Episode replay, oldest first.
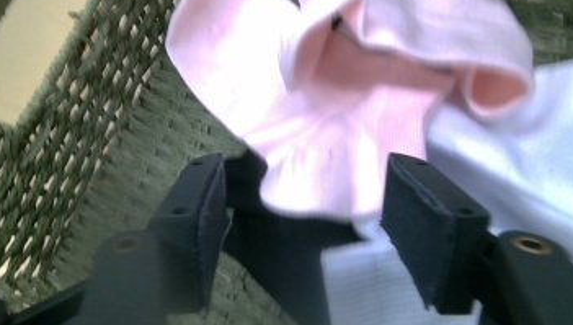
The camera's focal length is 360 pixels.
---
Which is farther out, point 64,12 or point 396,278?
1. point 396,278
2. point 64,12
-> 2.
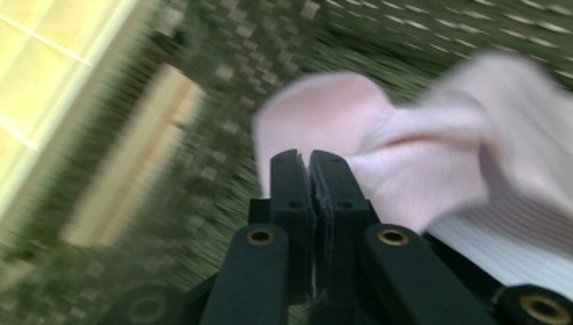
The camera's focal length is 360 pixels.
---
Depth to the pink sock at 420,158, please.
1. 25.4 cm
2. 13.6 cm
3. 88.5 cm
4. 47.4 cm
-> 2.
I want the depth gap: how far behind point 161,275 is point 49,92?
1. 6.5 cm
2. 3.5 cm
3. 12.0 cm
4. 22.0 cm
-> 1.
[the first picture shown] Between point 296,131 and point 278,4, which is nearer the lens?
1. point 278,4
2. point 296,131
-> 2.
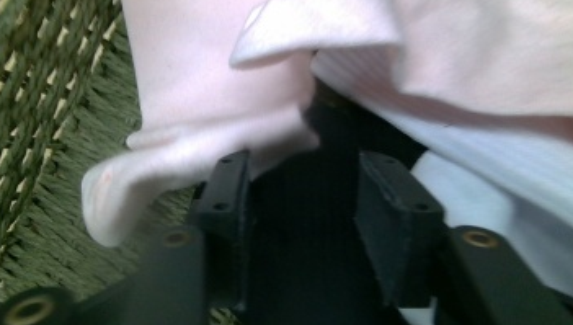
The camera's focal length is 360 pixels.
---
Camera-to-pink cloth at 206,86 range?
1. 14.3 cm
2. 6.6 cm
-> 1.
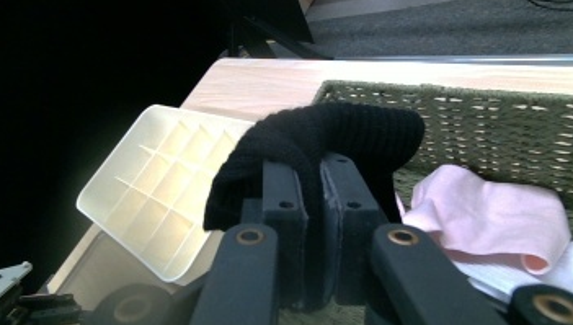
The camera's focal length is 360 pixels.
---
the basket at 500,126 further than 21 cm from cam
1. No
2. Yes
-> 2.
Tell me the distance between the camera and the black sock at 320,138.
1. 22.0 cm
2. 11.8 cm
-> 2.
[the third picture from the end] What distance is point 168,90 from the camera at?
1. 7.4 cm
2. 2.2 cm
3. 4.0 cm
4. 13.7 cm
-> 4.
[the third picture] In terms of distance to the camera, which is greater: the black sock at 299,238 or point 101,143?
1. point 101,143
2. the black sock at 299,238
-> 1.
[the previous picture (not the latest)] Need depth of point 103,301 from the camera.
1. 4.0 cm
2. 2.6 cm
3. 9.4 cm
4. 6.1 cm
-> 4.
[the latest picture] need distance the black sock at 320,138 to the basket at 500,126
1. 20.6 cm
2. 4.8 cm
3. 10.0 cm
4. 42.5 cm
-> 1.
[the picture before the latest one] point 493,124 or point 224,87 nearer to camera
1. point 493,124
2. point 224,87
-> 1.
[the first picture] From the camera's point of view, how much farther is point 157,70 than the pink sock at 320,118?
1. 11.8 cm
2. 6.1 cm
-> 2.
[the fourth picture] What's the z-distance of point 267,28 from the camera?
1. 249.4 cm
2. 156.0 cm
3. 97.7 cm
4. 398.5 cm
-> 2.
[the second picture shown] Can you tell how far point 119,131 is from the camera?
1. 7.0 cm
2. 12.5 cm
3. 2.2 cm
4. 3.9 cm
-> 2.
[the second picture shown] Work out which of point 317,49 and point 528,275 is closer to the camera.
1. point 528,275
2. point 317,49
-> 1.
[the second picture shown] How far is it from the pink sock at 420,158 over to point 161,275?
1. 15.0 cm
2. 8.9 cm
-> 1.
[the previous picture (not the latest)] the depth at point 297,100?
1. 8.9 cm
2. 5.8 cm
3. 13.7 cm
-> 3.
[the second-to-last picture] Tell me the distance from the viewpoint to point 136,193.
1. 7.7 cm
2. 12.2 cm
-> 2.
